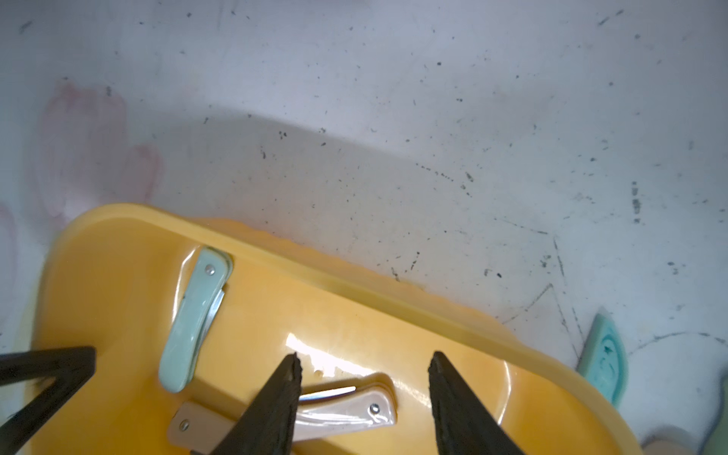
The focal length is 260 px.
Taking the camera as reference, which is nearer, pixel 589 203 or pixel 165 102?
pixel 589 203

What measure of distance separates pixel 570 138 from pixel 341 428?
19.6cm

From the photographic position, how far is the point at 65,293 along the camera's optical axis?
0.117m

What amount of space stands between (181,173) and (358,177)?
121 millimetres

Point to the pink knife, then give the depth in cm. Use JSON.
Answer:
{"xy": [347, 410], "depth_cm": 15.0}

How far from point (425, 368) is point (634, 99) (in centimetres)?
16.9

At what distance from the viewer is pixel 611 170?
0.422 ft

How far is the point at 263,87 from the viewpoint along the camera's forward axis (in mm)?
157

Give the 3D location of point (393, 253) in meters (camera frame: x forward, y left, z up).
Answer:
(0.150, -0.020, -0.017)

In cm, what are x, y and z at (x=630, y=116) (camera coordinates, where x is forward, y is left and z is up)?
(12.6, -13.4, 4.9)

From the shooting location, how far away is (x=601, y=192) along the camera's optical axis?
13.0cm

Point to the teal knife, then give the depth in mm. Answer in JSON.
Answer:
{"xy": [192, 320], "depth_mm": 161}

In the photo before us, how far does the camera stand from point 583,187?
13.1 cm

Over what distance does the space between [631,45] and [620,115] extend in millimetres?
31

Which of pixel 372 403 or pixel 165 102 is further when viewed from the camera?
pixel 165 102

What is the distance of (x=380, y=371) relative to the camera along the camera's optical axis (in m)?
0.154

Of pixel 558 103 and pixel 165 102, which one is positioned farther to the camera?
pixel 165 102

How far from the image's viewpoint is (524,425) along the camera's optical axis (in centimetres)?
13.3

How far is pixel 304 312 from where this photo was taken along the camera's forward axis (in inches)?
6.29
